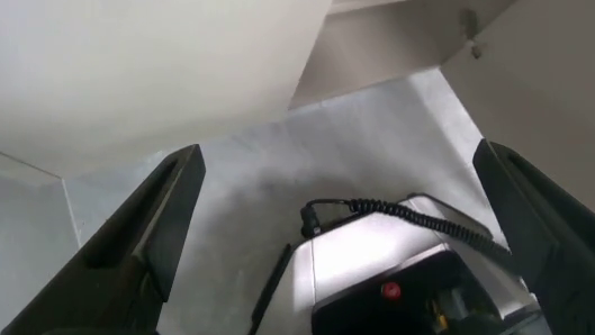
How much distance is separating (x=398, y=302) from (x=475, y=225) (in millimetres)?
195

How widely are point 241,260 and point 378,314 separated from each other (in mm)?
316

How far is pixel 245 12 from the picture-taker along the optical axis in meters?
0.350

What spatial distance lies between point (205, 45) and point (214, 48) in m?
0.013

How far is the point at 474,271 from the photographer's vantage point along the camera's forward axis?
1.923 feet

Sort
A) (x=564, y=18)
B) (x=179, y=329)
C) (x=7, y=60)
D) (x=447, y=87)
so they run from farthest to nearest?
1. (x=447, y=87)
2. (x=179, y=329)
3. (x=564, y=18)
4. (x=7, y=60)

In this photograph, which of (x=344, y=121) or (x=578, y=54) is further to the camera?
(x=344, y=121)

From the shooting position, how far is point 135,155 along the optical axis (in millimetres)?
643

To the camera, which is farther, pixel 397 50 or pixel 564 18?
pixel 397 50

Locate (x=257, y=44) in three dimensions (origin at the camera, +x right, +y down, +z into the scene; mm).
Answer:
(-45, -139, 418)

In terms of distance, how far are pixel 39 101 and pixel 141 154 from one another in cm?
28.9

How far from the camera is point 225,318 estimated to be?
72.8 cm

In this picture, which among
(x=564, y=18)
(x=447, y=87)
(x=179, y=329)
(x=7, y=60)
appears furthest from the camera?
(x=447, y=87)

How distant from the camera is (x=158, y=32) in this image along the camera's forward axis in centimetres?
32.8

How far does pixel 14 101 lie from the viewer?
343 millimetres

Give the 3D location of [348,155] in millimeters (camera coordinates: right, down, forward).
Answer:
(118, -27, 844)

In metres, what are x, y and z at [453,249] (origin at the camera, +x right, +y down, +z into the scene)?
(0.256, 0.134, 0.586)

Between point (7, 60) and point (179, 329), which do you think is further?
point (179, 329)

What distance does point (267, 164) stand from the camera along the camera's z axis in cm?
80.1

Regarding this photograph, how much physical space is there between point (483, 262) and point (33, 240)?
2.296 ft

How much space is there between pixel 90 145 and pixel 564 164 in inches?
30.90

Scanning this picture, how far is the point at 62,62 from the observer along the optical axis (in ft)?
1.035

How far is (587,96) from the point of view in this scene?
55.3 centimetres
